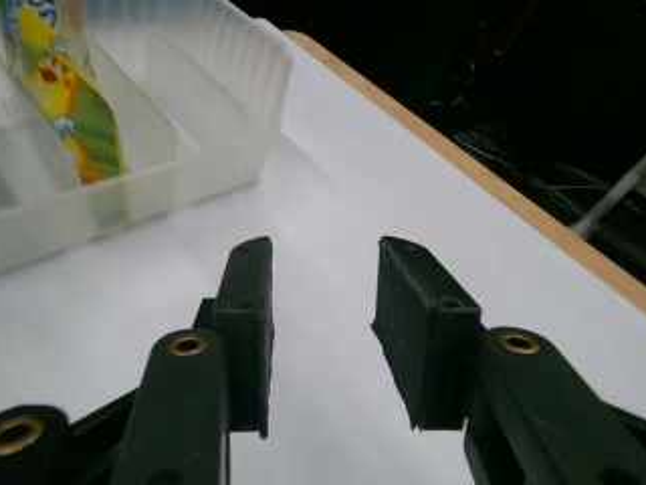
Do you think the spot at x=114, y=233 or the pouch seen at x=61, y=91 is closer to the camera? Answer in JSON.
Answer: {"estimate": "pouch seen at x=61, y=91"}
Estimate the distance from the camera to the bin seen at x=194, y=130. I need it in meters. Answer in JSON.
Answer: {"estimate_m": 0.324}
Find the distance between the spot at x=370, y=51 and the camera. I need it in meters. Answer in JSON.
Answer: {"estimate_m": 1.529}
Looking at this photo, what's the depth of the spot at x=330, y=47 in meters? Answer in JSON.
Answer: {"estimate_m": 1.452}
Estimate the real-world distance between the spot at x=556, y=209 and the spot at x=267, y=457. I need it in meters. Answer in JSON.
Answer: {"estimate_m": 1.800}
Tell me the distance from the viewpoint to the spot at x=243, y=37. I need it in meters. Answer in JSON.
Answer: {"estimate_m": 0.304}
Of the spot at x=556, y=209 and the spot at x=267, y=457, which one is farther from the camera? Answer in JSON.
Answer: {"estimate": "spot at x=556, y=209"}
